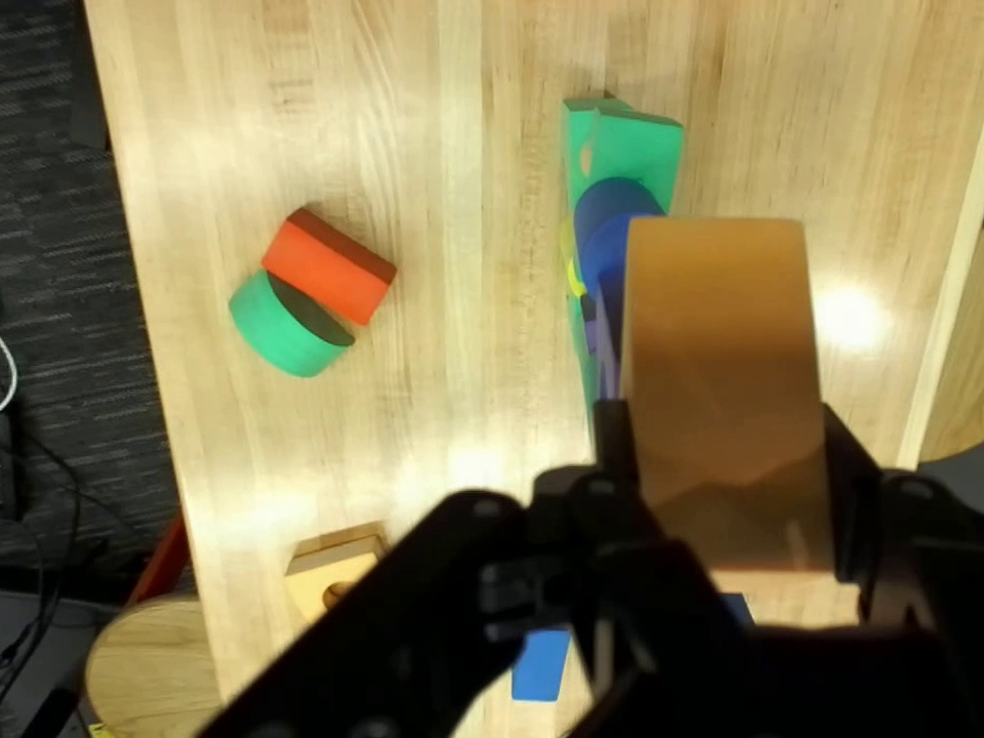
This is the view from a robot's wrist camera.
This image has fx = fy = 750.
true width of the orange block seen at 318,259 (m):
0.047
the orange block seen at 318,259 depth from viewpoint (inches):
18.9
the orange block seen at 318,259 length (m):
0.075
